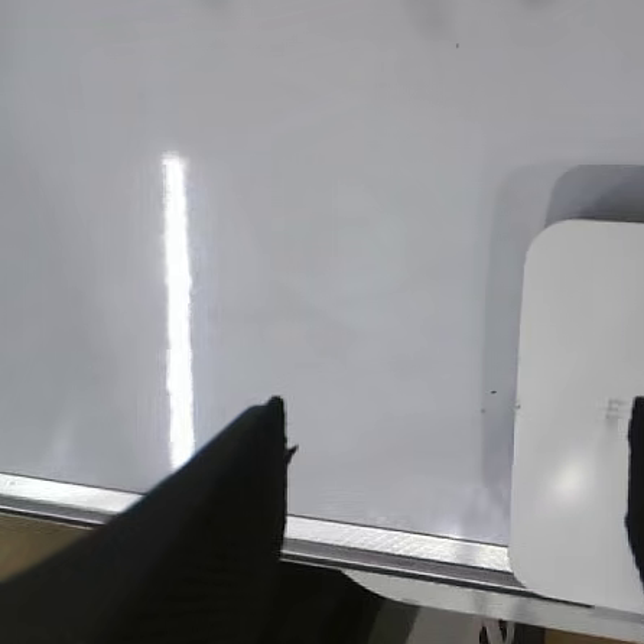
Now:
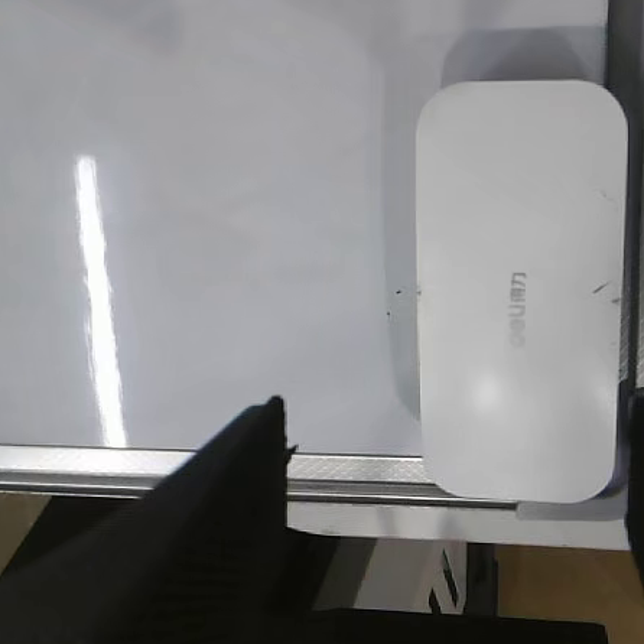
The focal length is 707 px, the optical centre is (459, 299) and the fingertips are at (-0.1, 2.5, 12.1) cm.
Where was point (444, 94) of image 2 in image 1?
[553, 229]
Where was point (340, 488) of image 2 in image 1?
[421, 566]
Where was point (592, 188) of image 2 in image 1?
out of view
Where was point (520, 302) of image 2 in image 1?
[615, 427]
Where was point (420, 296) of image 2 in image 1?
[519, 410]
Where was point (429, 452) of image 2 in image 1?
[514, 545]
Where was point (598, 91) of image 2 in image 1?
out of view
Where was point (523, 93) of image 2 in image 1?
[629, 236]
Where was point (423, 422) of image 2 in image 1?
[513, 517]
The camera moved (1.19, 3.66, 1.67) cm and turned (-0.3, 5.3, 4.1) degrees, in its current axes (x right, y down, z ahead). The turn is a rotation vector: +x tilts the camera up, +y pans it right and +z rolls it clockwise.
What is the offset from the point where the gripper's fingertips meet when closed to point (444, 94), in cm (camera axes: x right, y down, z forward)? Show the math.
Same point in image 1: (553, 229)
Lens distortion: small
Without the rotation = (553, 229) rotated by (0.3, -5.3, -4.1) degrees = (482, 222)
Disparity in y = 222 − 94 = 128 px
Pixels from centre = 222 − 299 = -77 px
Depth = (focal length × move down − pixels from centre × move ahead) / disparity = (707 × 3.66 − (-77) × 1.67) / 128 = (2587.62 − (-128.59)) / 128 = 2716.21 / 128 = 21.2 cm
Right of the camera = (x − centre x) × depth / focal length = (444 − 459) × 21.2 / 707 = -0.4 cm
Down from the camera = (y − centre y) × depth / focal length = (94 − 299) × 21.2 / 707 = -6.1 cm
Offset = (right, down, depth) − fingertips = (-0.4, -6.1, 21.2) − (-0.1, 2.5, 12.1) = (-0.3, -8.6, 9.1) cm
Between the fingers? no
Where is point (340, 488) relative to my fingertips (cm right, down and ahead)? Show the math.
Same point in image 1: (421, 566)
Lens distortion: small
Without the rotation = (421, 566) rotated by (0.3, -5.3, -4.1) degrees = (374, 568)
Disparity in y = 568 − 488 = 80 px
Pixels from centre = 568 − 299 = 269 px
Depth = (focal length × move down − pixels from centre × move ahead) / disparity = (707 × 3.66 − 269 × 1.67) / 80 = (2587.62 − 449.23) / 80 = 2138.39 / 80 = 26.7 cm
Right of the camera = (x − centre x) × depth / focal length = (340 − 459) × 26.7 / 707 = -4.5 cm
Down from the camera = (y − centre y) × depth / focal length = (488 − 299) × 26.7 / 707 = 7.1 cm
Offset = (right, down, depth) − fingertips = (-4.5, 7.1, 26.7) − (-0.1, 2.5, 12.1) = (-4.4, 4.6, 14.6) cm
Between the fingers? no
